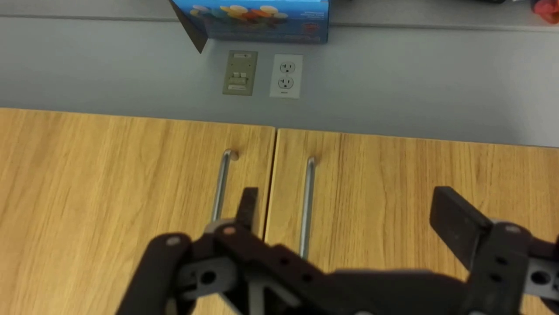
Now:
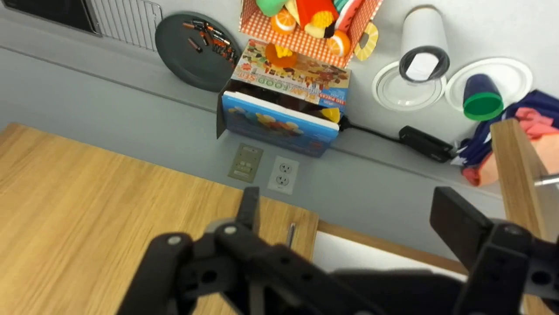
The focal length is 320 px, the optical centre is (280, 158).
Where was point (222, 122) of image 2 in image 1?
[196, 31]
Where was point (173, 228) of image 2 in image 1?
[94, 186]
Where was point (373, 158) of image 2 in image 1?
[398, 24]
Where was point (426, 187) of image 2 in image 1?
[480, 46]
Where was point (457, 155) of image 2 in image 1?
out of view
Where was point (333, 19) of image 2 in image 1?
out of view
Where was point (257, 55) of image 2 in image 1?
out of view
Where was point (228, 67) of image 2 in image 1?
out of view
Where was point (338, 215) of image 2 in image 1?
[359, 108]
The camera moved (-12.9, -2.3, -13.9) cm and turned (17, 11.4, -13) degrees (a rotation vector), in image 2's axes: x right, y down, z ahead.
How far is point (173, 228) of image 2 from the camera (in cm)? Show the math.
Match in image 1: (94, 186)
Lens distortion: small
Corrected for the turn = (94, 186) rotated by (-17, -11.4, 13) degrees = (-33, 237)
Disparity in x = -33 - 173 = -206 px
Pixels from centre = -33 - 280 = -313 px
Depth = (focal length * move right - pixels from centre * move ahead) / disparity = (320 * (-12.9) - (-313) * (-13.9)) / (-206) = (-4128 - 4350.7) / (-206) = -8478.7 / (-206) = 41.2 cm
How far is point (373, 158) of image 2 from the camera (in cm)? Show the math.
Match in image 1: (398, 24)
Lens distortion: small
Corrected for the turn = (398, 24) rotated by (-17, -11.4, 13) degrees = (339, 149)
Disparity in x = 339 - 373 = -34 px
Pixels from centre = 339 - 280 = 59 px
Depth = (focal length * move right - pixels from centre * move ahead) / disparity = (320 * (-12.9) - 59 * (-13.9)) / (-34) = (-4128 - (-820.1)) / (-34) = -3307.9 / (-34) = 97.3 cm
